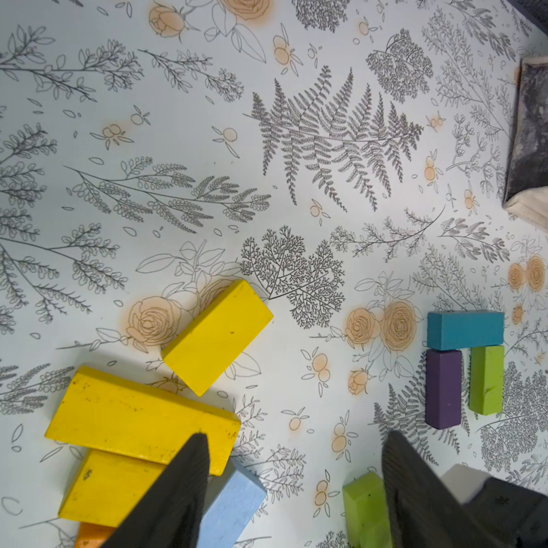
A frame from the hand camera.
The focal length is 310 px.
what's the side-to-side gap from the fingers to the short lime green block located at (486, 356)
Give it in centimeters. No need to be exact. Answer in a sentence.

Centering the tool tip on the short lime green block located at (486, 356) calls for a sideways translation of 18 cm right.

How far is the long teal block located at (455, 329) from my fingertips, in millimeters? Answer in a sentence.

The straight-line distance between the gripper tips and the long teal block located at (455, 329) is 224 mm.

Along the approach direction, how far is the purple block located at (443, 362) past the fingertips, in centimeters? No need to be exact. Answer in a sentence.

Only counting the approach direction, the purple block located at (443, 362) is forward of the fingertip plane by 14 cm.

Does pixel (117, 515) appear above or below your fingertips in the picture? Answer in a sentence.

In the picture, pixel (117, 515) is below the fingertips.

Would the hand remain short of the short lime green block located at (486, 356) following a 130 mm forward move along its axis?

yes

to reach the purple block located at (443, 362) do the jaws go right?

yes

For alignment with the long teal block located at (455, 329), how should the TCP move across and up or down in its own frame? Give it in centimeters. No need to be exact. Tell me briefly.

You'd move 14 cm right and 7 cm down.

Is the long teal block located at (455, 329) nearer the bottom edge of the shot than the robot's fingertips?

No.

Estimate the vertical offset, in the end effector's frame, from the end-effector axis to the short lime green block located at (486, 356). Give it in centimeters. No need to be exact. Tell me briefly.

Shift 11 cm down.

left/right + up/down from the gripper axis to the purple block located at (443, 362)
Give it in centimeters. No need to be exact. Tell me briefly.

You'd move 13 cm right and 9 cm down.

